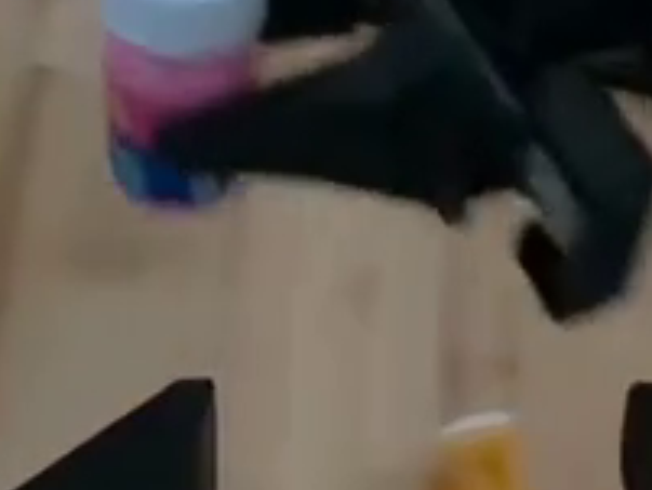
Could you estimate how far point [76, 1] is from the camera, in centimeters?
About 71.6 centimeters.
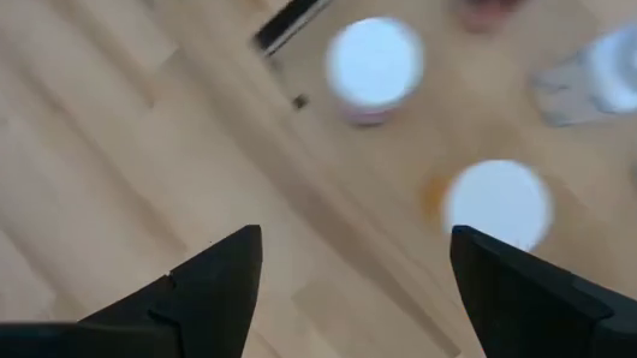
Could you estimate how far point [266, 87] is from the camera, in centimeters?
About 39.9 centimeters.
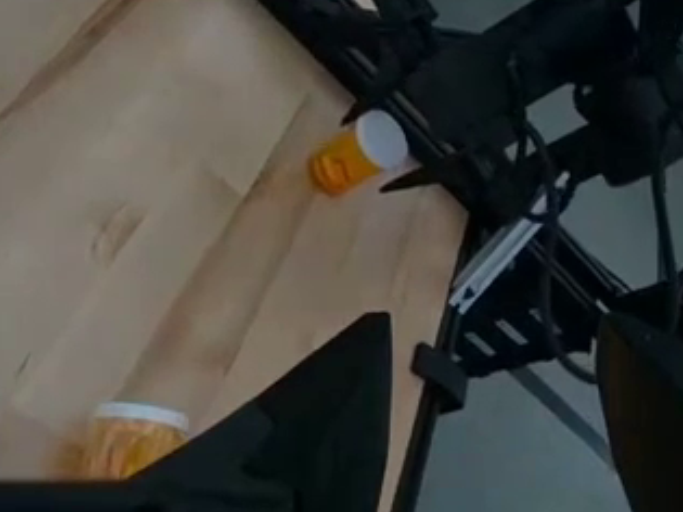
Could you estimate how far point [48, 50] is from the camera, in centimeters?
About 43.5 centimeters.
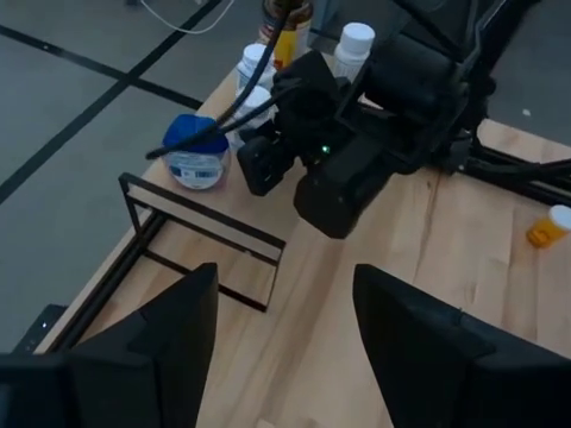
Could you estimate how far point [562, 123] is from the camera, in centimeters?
About 233.0 centimeters.
